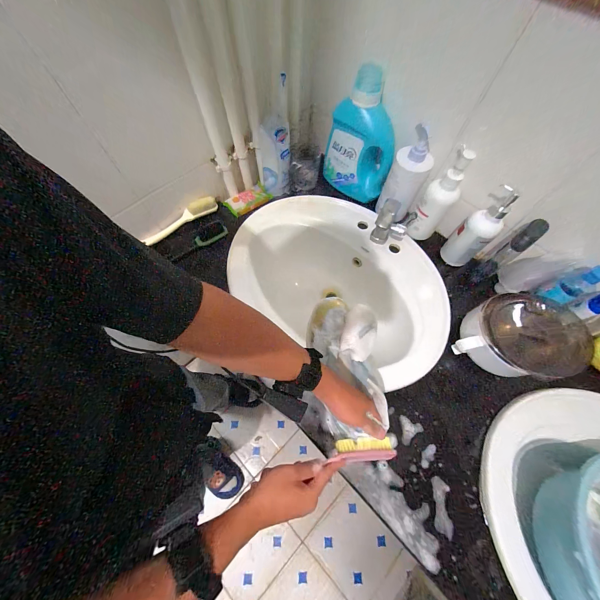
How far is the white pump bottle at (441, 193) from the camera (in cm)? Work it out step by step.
Opposite edges: (473, 150), (410, 237)
True span ≈ 23.7 cm
Span in the image = √((473 - 410)² + (237 - 150)²) = 107 px
Focal length ≈ 250 px
Depth = focal length × true span / span in the image = 250 × 23.7 / 107 = 55.4 cm
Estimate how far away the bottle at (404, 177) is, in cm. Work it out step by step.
Opposite edges: (418, 124), (378, 213)
True span ≈ 22.8 cm
Span in the image = √((418 - 378)² + (213 - 124)²) = 98 px
Depth = focal length × true span / span in the image = 250 × 22.8 / 98 = 58.2 cm
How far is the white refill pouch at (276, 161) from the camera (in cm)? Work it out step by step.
Opposite edges: (272, 115), (276, 196)
True span ≈ 20.7 cm
Span in the image = √((276 - 272)² + (196 - 115)²) = 81 px
Depth = focal length × true span / span in the image = 250 × 20.7 / 81 = 63.9 cm
